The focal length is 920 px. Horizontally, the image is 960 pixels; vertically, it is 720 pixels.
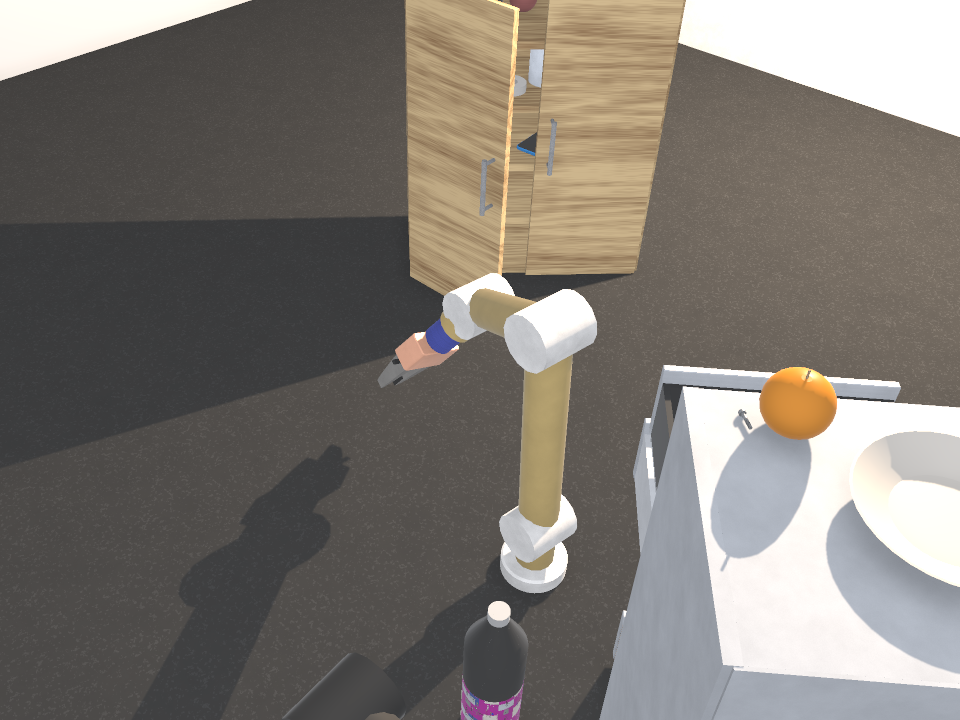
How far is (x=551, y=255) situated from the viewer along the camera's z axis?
89.06 inches

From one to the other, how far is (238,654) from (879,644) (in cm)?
106.4

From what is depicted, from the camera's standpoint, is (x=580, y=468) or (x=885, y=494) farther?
(x=580, y=468)

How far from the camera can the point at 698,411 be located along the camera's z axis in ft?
3.046

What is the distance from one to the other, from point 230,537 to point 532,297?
938 millimetres

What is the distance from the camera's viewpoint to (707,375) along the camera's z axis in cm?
121.3

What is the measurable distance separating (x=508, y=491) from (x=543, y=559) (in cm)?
22.0

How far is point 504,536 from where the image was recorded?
5.151 ft

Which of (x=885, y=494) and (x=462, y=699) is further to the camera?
(x=462, y=699)

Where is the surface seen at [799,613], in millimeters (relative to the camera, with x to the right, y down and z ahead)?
(262, 208, 754)

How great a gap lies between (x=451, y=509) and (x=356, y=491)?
7.31 inches

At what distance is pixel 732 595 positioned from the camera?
76.5 centimetres

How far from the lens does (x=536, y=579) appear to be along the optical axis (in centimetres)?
157.7

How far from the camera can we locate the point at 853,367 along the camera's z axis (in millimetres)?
2082

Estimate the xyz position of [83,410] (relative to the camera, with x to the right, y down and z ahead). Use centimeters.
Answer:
(-81.2, 10.3, 188.8)

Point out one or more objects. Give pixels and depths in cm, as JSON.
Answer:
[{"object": "bottle", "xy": [493, 666], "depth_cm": 122.5}]

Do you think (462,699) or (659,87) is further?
(659,87)

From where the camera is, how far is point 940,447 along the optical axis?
0.880 m
